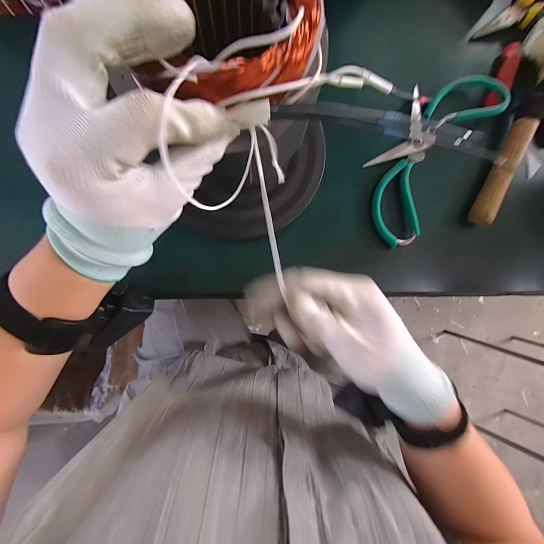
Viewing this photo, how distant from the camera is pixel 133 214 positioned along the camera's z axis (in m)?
0.15

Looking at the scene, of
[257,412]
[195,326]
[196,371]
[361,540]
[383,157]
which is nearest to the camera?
[361,540]

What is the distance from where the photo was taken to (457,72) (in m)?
0.31

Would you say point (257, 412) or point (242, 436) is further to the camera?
point (257, 412)

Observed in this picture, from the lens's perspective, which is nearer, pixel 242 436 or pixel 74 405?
pixel 242 436

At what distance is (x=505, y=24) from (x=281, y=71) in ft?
1.28

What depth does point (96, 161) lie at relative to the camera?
0.12 m

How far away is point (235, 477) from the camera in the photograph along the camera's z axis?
18.7cm

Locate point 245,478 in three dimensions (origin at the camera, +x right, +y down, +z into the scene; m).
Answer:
(-0.020, 0.155, 0.189)

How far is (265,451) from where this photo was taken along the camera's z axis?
0.712ft

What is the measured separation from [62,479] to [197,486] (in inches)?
3.99

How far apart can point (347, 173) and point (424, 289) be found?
0.17 m

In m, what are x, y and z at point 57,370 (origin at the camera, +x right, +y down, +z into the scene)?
(-0.200, 0.092, 0.234)

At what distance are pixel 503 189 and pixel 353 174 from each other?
173 mm

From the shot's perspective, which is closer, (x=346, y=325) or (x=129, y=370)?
(x=346, y=325)

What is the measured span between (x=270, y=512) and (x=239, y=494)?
2.4 cm

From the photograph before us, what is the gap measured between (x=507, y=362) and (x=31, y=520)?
1673mm

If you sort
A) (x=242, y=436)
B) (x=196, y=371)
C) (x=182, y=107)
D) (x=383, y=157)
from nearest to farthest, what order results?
(x=182, y=107) < (x=242, y=436) < (x=383, y=157) < (x=196, y=371)

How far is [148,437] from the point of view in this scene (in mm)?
240

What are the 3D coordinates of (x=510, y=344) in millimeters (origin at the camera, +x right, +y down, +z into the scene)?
(1155, 354, 1215)

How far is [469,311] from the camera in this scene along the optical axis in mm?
1216

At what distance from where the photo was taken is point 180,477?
0.571ft

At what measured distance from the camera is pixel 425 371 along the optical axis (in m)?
0.19
